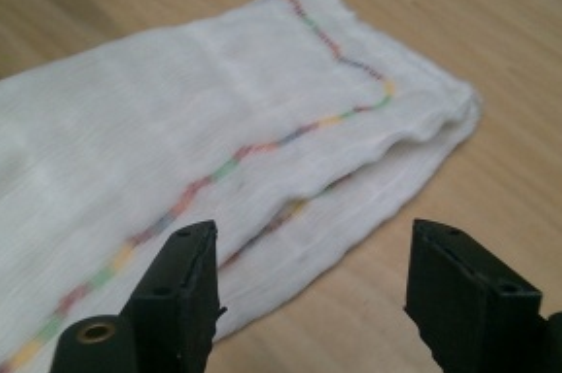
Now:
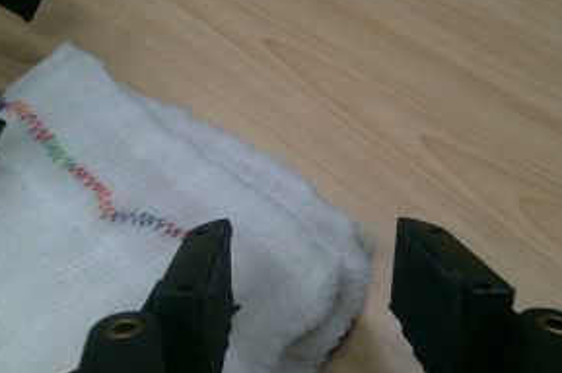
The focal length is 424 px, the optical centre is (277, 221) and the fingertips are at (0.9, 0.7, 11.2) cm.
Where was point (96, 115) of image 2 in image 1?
[327, 10]
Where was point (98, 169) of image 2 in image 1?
[330, 36]
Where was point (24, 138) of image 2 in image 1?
[289, 11]
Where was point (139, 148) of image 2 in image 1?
[350, 33]
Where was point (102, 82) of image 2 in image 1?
out of view
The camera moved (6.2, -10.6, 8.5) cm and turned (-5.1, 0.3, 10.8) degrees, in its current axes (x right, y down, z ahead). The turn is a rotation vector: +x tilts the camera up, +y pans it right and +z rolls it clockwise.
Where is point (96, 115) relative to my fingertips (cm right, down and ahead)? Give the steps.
Match in image 1: (327, 10)
Lens distortion: small
With the camera's turn undone = (327, 10) rotated by (5.1, -0.3, -10.8) degrees = (281, -45)
Parallax in x = 281 - 96 = 185 px
Pixels from centre = 281 - 277 = 4 px
Depth = (focal length × move right - pixels from centre × move ahead) / parallax = (424 × 6.2 - 4 × 8.5) / 185 = (2628.8 - 34) / 185 = 2594.8 / 185 = 14.0 cm
Right of the camera = (x - centre x) × depth / focal length = (96 - 277) × 14.0 / 424 = -6.0 cm
Down from the camera = (y - centre y) × depth / focal length = (115 - 221) × 14.0 / 424 = -3.5 cm
Offset = (right, down, depth) - fingertips = (-6.0, -3.5, 14.0) - (0.9, 0.7, 11.2) = (-6.9, -4.2, 2.8) cm
Is that point where the fingertips would close? no
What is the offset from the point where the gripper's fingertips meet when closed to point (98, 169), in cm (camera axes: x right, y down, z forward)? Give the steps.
Match in image 1: (330, 36)
Lens distortion: small
With the camera's turn undone = (330, 36) rotated by (5.1, -0.3, -10.8) degrees = (289, -17)
Parallax in x = 289 - 98 = 191 px
Pixels from centre = 289 - 277 = 12 px
Depth = (focal length × move right - pixels from centre × move ahead) / parallax = (424 × 6.2 - 12 × 8.5) / 191 = (2628.8 - 102) / 191 = 2526.8 / 191 = 13.2 cm
Right of the camera = (x - centre x) × depth / focal length = (98 - 277) × 13.2 / 424 = -5.6 cm
Down from the camera = (y - centre y) × depth / focal length = (169 - 221) × 13.2 / 424 = -1.6 cm
Offset = (right, down, depth) - fingertips = (-5.6, -1.6, 13.2) - (0.9, 0.7, 11.2) = (-6.5, -2.3, 2.0) cm
Is that point where the fingertips would close? no
